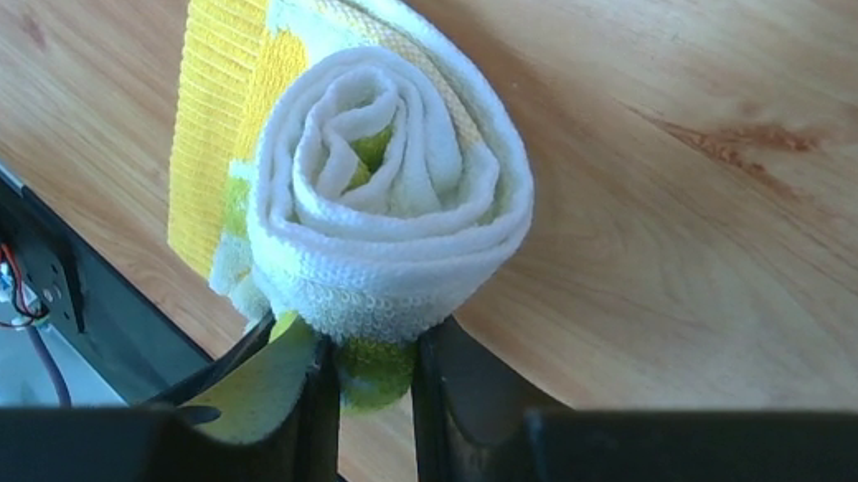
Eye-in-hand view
The distance separating the towel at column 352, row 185 from the fingertips is 4.4 cm.
